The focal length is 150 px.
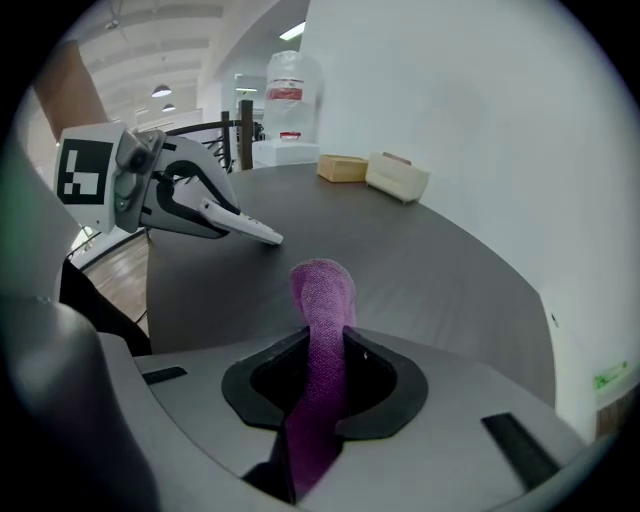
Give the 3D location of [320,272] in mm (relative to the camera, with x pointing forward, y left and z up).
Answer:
(115, 4, -14)

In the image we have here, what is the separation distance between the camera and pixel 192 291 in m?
0.156

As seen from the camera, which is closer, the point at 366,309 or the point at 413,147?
the point at 366,309

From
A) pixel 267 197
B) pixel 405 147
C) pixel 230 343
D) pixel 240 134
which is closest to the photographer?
pixel 230 343

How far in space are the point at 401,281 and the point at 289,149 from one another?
75.8cm

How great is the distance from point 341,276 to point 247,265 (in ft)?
0.503

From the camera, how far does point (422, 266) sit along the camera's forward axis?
0.261m

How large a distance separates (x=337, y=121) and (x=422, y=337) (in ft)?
3.000

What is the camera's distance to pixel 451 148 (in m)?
0.373

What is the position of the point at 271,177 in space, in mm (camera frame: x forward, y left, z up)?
(498, 200, 279)

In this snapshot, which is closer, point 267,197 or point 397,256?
point 397,256

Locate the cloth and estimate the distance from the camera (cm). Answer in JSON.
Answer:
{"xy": [323, 300], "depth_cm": 10.4}

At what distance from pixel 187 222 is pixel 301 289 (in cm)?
14.1

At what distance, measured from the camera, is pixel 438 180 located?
0.460m

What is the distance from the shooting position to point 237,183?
1.417 feet

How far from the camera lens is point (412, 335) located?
0.162 m

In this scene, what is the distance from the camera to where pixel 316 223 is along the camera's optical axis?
309 millimetres

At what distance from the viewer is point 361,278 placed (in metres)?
0.219
